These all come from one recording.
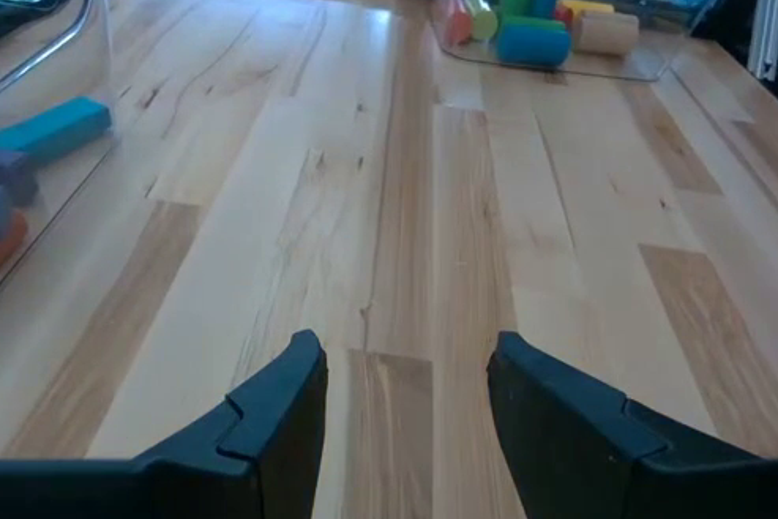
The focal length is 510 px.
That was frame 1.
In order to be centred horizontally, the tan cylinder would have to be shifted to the left.
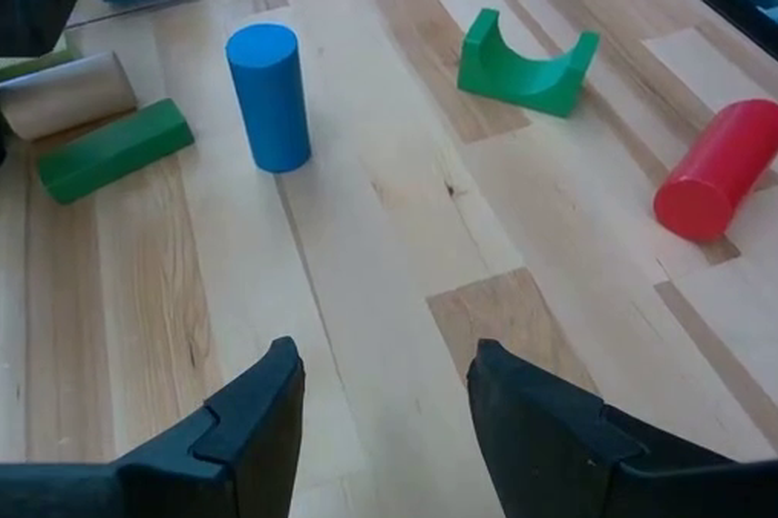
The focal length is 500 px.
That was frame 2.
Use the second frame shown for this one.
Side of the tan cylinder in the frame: left.
